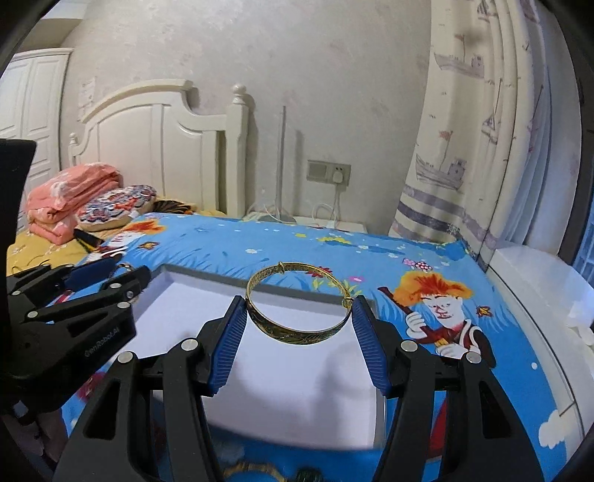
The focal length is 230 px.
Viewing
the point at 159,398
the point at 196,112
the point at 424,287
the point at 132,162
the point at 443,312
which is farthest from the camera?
the point at 132,162

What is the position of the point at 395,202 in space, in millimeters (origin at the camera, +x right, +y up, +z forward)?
(413, 183, 909)

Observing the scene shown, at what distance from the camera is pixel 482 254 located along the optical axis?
37.9cm

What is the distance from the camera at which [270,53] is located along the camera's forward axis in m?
0.70

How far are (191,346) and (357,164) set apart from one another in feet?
3.02

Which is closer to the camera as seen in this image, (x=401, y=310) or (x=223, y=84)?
(x=401, y=310)

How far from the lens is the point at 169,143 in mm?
886

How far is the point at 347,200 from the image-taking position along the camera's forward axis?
938 mm

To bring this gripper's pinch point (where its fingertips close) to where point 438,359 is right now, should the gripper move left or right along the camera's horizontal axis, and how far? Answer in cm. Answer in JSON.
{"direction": "right", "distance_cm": 4.9}

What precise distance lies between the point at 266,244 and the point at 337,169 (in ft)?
1.96

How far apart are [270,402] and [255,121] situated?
95.7 centimetres

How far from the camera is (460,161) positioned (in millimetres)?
498

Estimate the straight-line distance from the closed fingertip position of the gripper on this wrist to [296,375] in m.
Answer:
0.11

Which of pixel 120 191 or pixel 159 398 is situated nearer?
pixel 159 398

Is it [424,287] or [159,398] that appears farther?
[424,287]

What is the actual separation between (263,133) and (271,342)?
33.87 inches

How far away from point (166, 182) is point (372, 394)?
118.1cm

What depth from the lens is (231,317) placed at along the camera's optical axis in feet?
0.30

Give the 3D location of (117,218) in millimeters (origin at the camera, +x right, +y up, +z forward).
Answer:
(-639, 94, 617)

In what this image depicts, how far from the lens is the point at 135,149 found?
3.006 ft

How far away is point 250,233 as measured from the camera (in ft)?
1.50

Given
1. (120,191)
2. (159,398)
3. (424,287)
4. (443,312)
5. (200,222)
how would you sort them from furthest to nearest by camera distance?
(120,191), (200,222), (424,287), (443,312), (159,398)

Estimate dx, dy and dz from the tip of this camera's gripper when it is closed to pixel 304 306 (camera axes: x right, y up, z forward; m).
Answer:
(0.005, -0.038, 0.140)

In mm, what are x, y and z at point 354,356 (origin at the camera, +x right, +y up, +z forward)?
(58, -117, 215)

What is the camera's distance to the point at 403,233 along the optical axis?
647mm

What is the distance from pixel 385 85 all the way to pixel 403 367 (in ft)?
3.21

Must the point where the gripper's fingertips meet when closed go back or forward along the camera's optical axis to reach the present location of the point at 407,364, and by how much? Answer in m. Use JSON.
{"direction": "back", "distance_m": 0.068}
